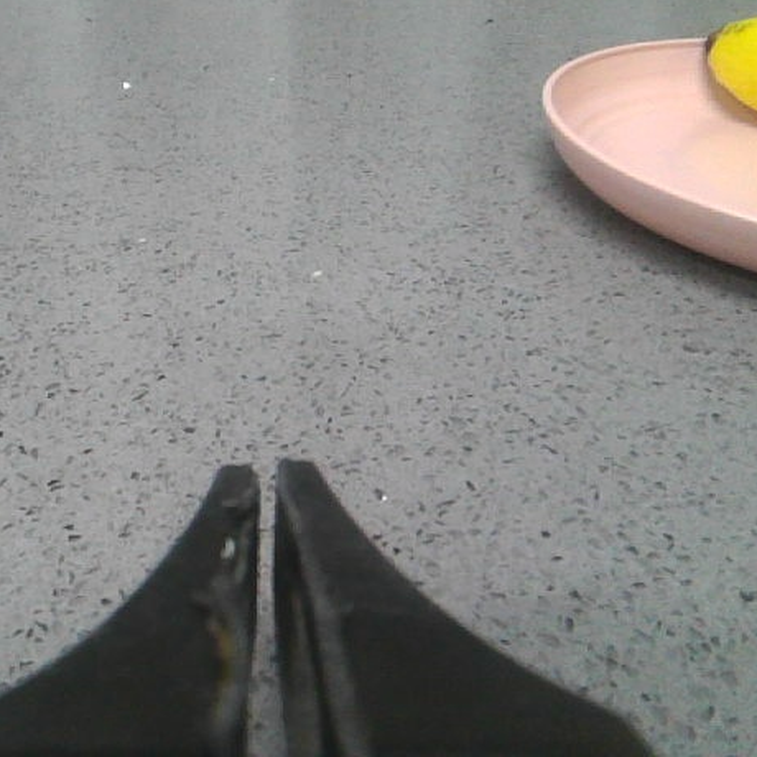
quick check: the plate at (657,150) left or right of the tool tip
Should be right.
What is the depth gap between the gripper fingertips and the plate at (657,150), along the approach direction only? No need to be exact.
Roughly 23 cm ahead of the tips.
